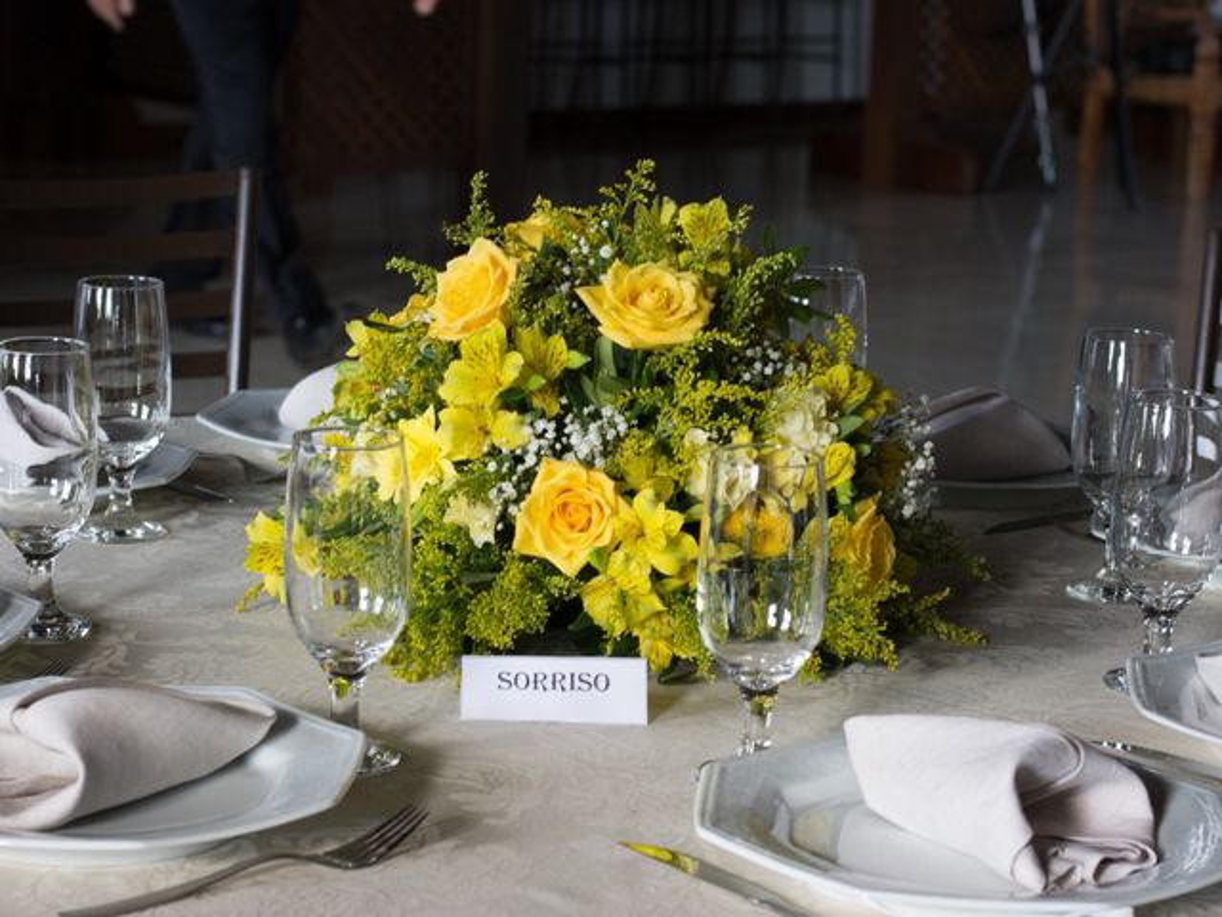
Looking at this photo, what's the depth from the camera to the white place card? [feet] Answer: 5.1 ft
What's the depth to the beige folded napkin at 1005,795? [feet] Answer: 4.5 ft
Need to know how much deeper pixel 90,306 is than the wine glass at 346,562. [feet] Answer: 1.4 ft
